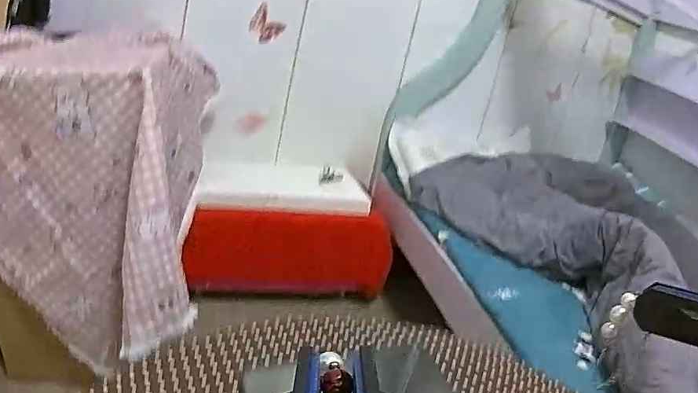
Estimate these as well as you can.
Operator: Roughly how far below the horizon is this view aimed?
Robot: 23 deg.
